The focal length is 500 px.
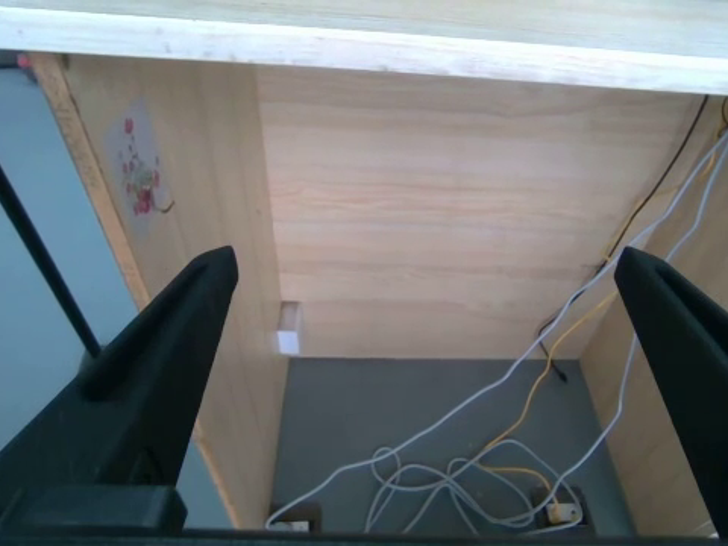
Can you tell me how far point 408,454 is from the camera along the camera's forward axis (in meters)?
1.10

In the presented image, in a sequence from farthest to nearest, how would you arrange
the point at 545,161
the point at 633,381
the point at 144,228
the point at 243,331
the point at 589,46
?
the point at 633,381 → the point at 545,161 → the point at 243,331 → the point at 144,228 → the point at 589,46

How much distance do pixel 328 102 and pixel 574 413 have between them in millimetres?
881

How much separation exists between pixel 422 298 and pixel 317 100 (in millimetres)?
482

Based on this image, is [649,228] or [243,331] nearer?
[243,331]

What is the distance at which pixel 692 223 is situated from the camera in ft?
2.88

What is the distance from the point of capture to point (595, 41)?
239 millimetres

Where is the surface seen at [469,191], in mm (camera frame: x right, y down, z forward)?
(190, -141, 912)

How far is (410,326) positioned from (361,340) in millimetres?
119

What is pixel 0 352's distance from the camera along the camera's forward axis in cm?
113.3

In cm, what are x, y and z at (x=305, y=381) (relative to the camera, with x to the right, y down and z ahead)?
(-13.2, 25.6, 120.8)

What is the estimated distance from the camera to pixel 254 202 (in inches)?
30.31

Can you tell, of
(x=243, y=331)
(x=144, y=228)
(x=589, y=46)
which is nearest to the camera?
(x=589, y=46)

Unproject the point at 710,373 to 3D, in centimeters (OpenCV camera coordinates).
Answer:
(6.6, 1.9, 9.4)

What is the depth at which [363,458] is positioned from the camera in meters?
1.09

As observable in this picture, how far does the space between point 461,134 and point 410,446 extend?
2.189ft

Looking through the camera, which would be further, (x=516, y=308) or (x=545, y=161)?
(x=516, y=308)

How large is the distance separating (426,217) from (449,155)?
5.23 inches

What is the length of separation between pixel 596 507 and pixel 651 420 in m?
0.23

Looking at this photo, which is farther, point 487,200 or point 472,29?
point 487,200

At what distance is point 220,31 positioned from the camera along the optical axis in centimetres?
22.9

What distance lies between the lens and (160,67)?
15.98 inches

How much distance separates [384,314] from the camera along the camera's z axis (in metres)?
1.14
